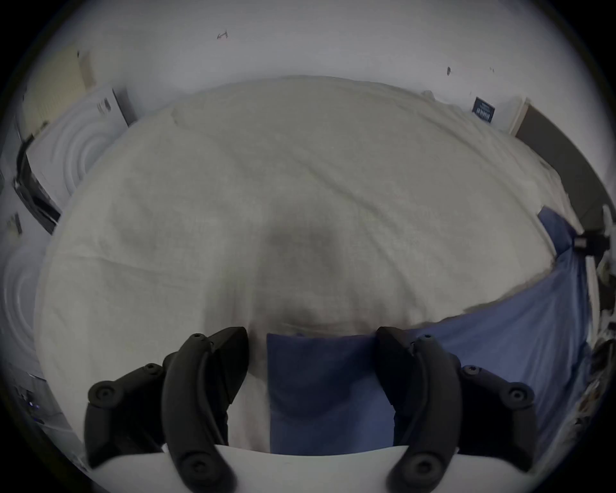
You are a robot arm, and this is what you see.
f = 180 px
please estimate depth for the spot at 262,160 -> 15.4 centimetres
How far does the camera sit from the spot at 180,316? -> 9.2 centimetres
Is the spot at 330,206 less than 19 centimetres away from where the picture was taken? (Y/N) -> Y
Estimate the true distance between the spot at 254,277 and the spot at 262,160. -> 11.1 centimetres
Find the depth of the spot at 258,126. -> 18.9 centimetres
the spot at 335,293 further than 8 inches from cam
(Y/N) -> N
